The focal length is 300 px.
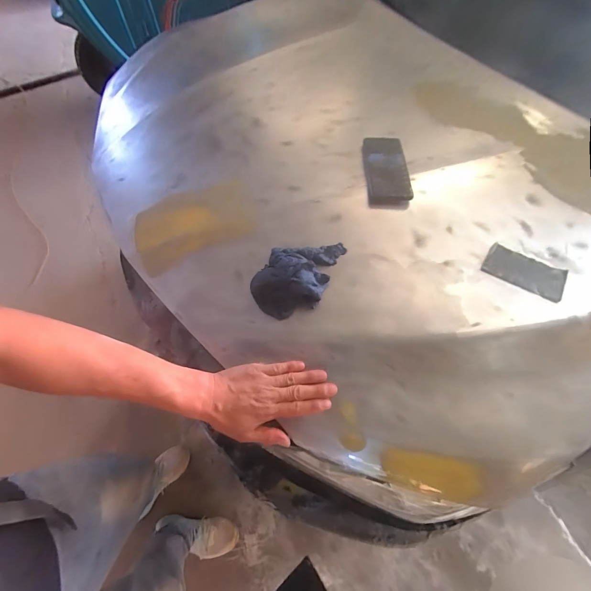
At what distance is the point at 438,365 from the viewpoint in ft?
1.45

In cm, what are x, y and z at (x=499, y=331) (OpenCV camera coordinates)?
(30.1, 5.3, 44.4)

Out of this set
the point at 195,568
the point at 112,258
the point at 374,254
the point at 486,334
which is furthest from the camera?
the point at 112,258

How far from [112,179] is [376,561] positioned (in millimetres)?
1478

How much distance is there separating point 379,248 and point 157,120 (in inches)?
24.96

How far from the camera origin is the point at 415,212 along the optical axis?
21.50 inches

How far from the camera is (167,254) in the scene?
21.61 inches

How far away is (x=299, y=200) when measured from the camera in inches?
22.15

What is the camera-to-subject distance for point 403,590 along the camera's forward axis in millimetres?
1074

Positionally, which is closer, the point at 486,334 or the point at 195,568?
the point at 486,334

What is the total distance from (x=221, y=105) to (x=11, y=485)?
84.2cm

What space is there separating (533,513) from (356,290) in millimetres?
1415

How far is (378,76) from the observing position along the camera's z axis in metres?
0.81

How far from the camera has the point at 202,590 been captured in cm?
108.0

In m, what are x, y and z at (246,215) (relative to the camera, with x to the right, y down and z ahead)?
(-0.090, -0.146, 0.551)

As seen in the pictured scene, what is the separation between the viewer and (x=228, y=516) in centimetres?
117.6

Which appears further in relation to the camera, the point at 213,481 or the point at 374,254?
the point at 213,481

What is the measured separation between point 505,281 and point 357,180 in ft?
1.02

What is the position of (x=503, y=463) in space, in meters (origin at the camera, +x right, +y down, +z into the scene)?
(0.278, 0.224, 0.402)

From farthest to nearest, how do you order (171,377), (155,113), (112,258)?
(112,258) > (155,113) > (171,377)

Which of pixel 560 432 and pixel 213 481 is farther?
pixel 213 481

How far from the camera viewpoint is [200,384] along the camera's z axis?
1.372ft

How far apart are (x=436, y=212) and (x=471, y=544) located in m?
1.27
